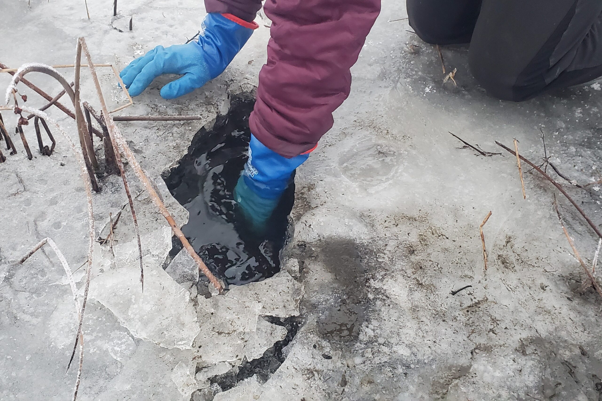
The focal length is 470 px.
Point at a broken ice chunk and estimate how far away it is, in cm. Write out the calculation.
Position in the image: (150, 305)
Opposite edges: (100, 274), (196, 335)
Apparent span = sqrt((196 - 100)^2 + (335 - 274)^2) = 114 px
Physical span ≈ 25.4 cm
Distance from the camera = focal length * physical span / apparent span = 470 * 25.4 / 114 = 104.7 cm
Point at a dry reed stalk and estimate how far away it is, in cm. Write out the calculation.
Position in the image: (141, 174)
Opposite edges: (78, 41), (219, 291)
Apparent span = sqrt((219 - 78)^2 + (291 - 41)^2) = 287 px
Physical span ≈ 49.4 cm
Distance from the camera = focal length * physical span / apparent span = 470 * 49.4 / 287 = 80.9 cm
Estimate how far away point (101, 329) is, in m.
1.029
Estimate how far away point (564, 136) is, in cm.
146.1
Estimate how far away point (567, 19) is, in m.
1.322
